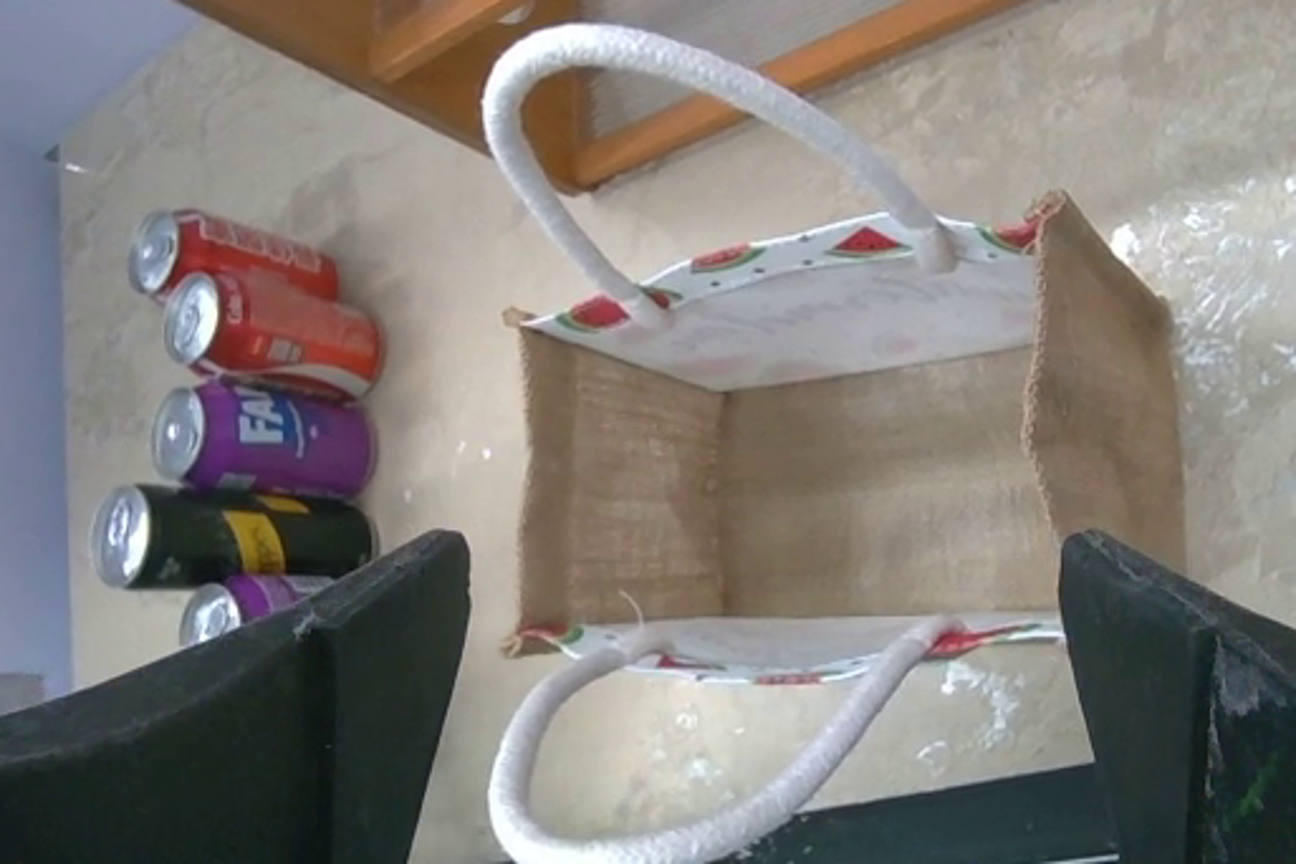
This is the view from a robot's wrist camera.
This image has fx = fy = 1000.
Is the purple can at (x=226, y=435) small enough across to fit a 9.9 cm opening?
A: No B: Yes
B
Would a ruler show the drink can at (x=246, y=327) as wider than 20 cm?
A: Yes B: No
B
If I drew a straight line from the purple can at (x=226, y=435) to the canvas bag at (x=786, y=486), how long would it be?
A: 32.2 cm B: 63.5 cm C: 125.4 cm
A
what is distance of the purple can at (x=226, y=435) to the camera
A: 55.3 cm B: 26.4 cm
A
